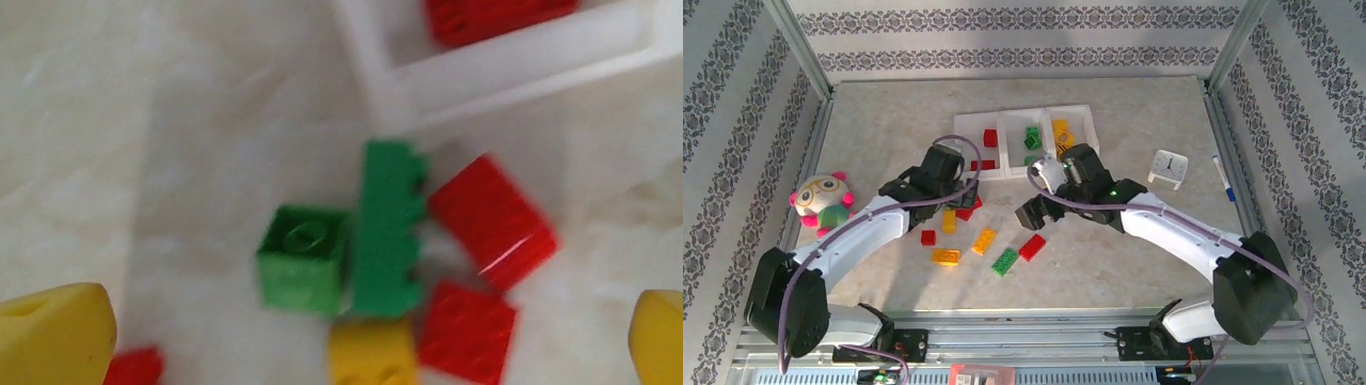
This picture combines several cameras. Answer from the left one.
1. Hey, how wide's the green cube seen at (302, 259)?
about 34 mm
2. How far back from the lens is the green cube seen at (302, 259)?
about 200 mm
